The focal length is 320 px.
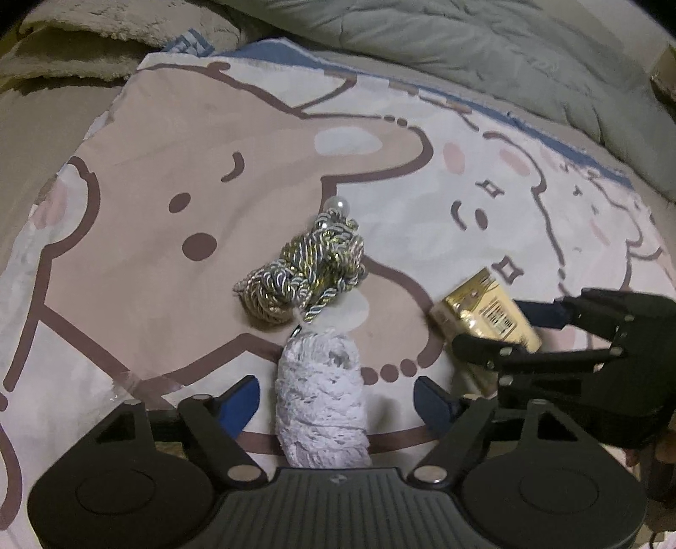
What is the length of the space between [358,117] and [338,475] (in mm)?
334

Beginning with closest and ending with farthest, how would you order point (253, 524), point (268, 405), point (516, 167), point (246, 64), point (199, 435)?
point (253, 524), point (199, 435), point (268, 405), point (246, 64), point (516, 167)

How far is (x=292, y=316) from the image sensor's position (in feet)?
0.598

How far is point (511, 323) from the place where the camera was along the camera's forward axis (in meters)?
0.193

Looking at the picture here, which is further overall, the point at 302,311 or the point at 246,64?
the point at 246,64

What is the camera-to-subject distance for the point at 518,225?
27.5 centimetres

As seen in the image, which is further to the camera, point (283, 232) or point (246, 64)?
point (246, 64)

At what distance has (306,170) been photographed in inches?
9.91

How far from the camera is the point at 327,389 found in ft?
0.475

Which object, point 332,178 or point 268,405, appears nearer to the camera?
point 268,405

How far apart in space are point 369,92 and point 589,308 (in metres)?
0.323

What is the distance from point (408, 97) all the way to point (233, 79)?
20.8cm

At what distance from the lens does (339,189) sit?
0.249 m

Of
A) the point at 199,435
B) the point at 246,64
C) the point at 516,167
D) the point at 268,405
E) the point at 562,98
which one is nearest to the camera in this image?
the point at 199,435

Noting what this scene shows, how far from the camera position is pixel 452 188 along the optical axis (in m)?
0.274

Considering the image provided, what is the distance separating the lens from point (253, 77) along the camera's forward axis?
276 mm

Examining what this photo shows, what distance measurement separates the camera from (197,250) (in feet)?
0.660

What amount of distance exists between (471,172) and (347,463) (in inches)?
11.80

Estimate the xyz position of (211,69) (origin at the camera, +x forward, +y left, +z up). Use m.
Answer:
(0.257, 0.142, 0.269)

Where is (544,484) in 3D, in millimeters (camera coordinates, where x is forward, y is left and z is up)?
(48, -44, -37)

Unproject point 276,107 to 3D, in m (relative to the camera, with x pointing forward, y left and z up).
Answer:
(0.281, 0.064, 0.214)

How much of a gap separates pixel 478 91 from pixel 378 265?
1.668 ft

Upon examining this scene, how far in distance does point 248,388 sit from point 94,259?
0.533 feet
